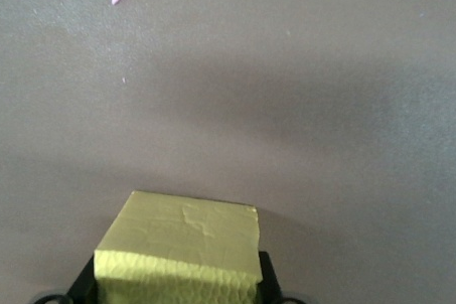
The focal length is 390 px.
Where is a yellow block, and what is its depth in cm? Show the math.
Position in the image: (178, 277)
Edges: (96, 280), (256, 293)
Span in pixels = √((256 - 96)² + (293 - 280)²) = 161 px
True span ≈ 5.4 cm
Depth = focal length · true span / span in pixels = 390 · 5.4 / 161 = 13.1 cm
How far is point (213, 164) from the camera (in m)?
0.186
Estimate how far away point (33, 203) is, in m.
0.191
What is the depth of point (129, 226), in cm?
15.0
